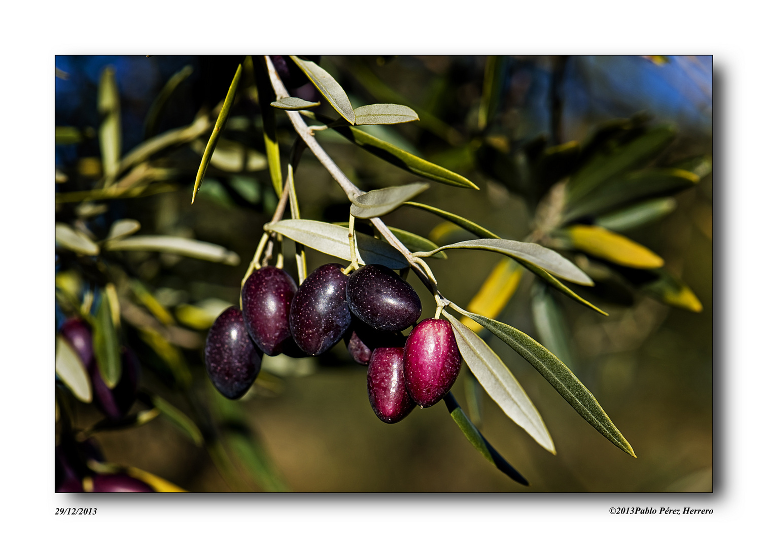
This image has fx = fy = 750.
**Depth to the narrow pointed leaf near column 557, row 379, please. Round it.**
It's 18 cm away.

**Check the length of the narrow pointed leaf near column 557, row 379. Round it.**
Around 6 cm long.

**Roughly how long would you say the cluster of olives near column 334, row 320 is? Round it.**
close to 6 cm

